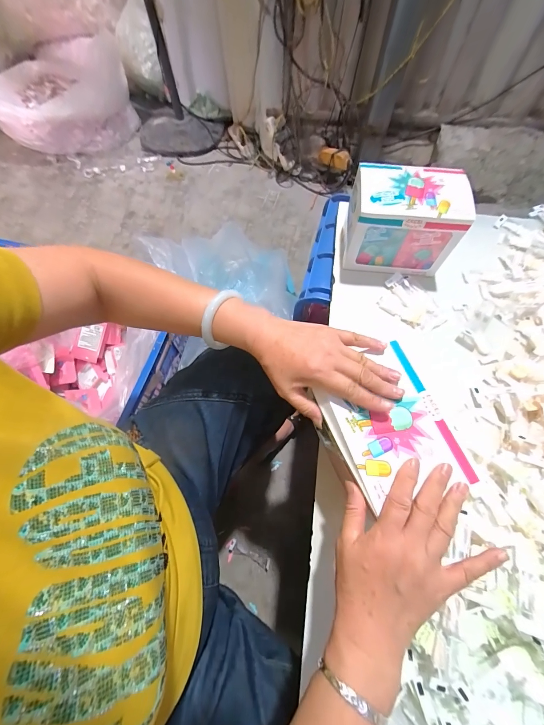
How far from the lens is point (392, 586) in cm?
24.1

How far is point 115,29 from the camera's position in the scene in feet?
4.141

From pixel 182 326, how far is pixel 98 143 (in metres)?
1.513

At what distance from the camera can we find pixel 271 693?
342 millimetres

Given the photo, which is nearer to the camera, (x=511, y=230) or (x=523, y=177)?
(x=511, y=230)

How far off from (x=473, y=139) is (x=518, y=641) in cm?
159.3

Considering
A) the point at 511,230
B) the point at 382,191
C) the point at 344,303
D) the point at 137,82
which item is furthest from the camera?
the point at 137,82

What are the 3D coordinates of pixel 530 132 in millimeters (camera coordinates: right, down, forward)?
(1024, -911, 1154)

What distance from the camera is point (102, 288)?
318mm

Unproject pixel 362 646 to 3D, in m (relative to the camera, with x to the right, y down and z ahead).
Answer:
(0.071, 0.225, 0.231)

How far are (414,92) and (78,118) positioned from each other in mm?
1314

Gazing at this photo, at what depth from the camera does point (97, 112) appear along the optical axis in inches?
48.12

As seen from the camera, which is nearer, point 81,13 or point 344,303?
point 344,303

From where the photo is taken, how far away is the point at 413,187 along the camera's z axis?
1.491 ft

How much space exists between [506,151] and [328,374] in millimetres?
1484

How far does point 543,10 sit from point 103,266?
1720mm

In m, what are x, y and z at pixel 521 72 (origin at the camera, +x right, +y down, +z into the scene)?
(0.957, -1.114, 1.117)

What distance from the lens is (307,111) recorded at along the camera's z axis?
1084mm

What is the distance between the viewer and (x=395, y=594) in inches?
9.45

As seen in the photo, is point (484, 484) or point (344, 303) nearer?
point (484, 484)

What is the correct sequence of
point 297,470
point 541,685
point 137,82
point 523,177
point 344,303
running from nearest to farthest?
1. point 541,685
2. point 344,303
3. point 297,470
4. point 523,177
5. point 137,82

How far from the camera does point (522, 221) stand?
598mm

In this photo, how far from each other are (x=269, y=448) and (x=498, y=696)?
54.6 centimetres
